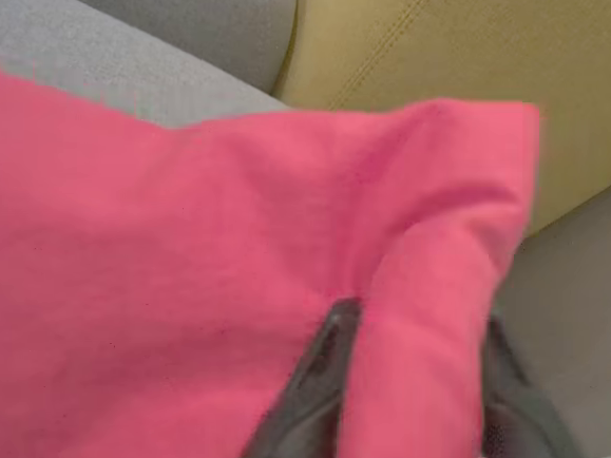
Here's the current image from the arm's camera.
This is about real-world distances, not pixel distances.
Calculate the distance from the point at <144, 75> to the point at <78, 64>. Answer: 34 mm.
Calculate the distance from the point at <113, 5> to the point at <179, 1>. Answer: 46 mm.
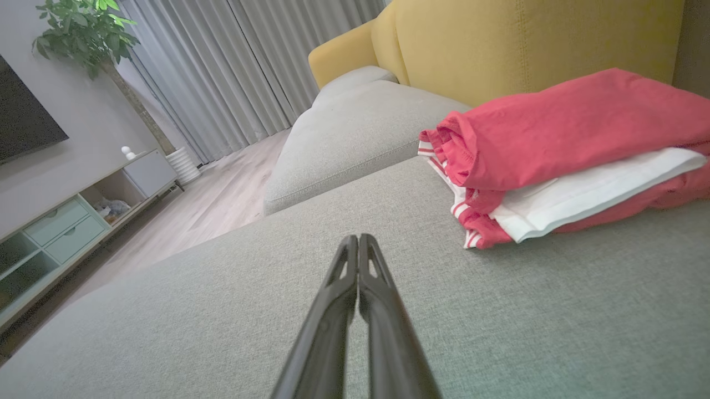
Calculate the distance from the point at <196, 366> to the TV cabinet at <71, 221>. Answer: 2356 mm.
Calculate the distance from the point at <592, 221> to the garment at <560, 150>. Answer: 54 mm.
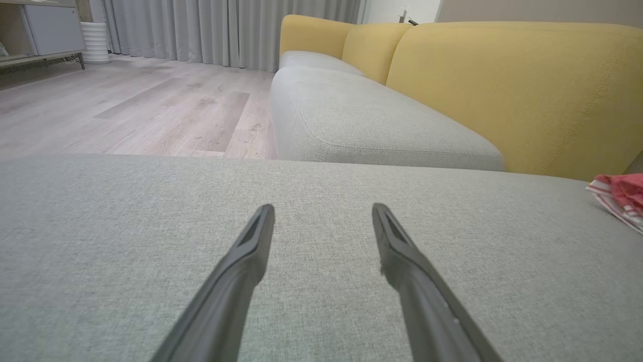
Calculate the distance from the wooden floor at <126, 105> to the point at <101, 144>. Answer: 574 mm.
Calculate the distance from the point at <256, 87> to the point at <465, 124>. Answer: 2014 mm.
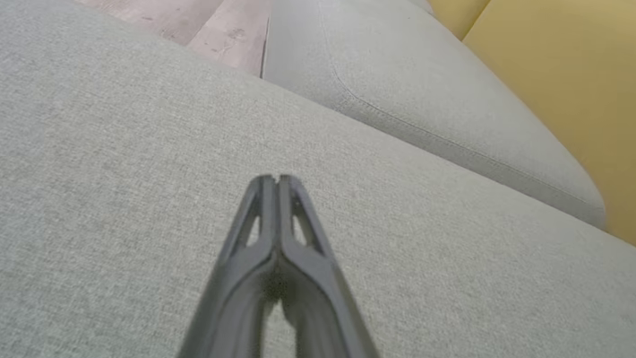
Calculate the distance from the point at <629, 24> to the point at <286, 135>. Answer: 1003 mm.
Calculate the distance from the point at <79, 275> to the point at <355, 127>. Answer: 294 mm.
